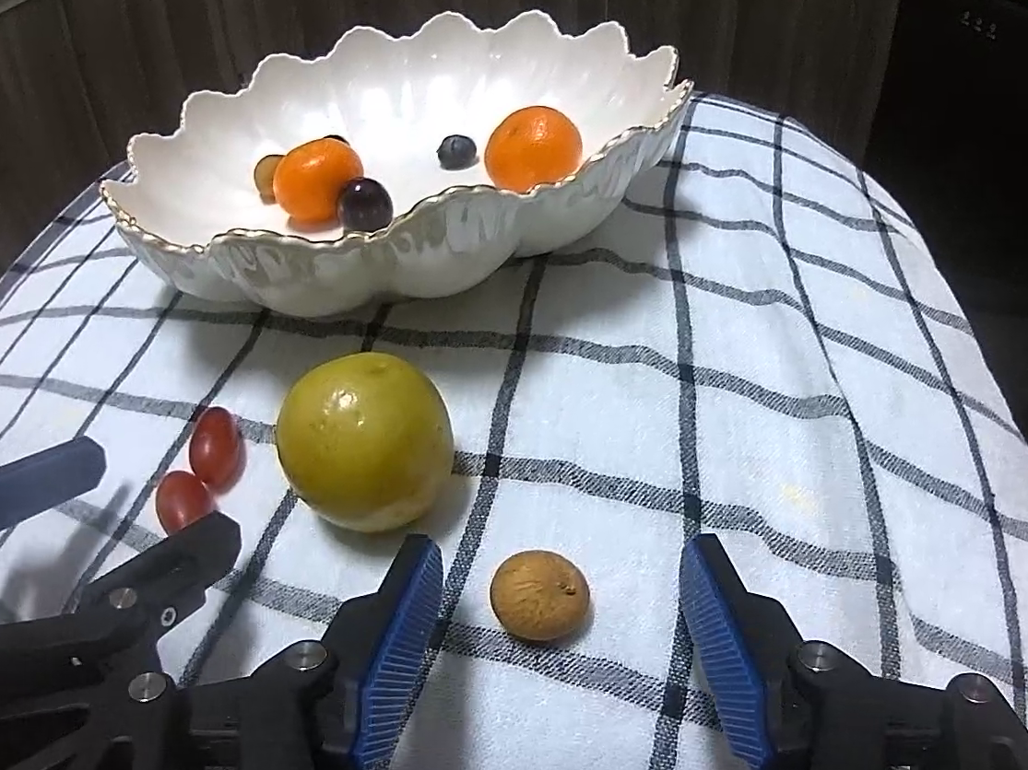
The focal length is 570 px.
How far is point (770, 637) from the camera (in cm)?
8.1
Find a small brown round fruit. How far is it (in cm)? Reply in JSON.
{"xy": [539, 592], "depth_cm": 12.1}
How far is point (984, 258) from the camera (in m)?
0.46
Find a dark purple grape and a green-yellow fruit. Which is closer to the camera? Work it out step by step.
Dark purple grape: at (365, 209), depth: about 22.8 cm
Green-yellow fruit: at (365, 447), depth: about 12.6 cm
Compare the depths: 12.6 < 22.8
Closer: green-yellow fruit
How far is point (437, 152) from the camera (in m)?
0.28
